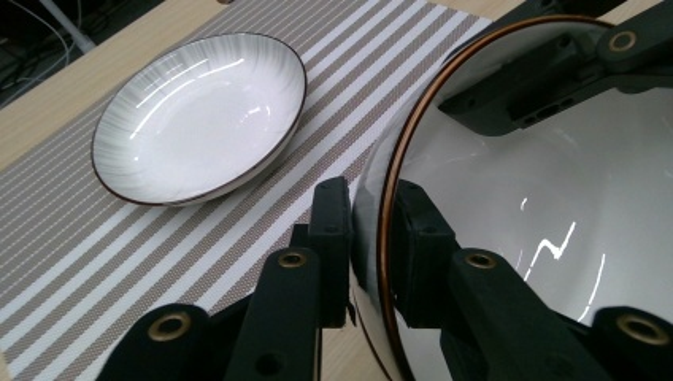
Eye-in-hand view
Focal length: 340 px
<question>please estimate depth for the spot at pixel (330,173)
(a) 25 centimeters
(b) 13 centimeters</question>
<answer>a</answer>
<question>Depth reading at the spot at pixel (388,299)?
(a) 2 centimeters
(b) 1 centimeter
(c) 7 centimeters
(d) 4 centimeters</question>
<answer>c</answer>
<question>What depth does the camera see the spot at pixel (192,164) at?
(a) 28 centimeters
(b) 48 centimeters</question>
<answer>a</answer>
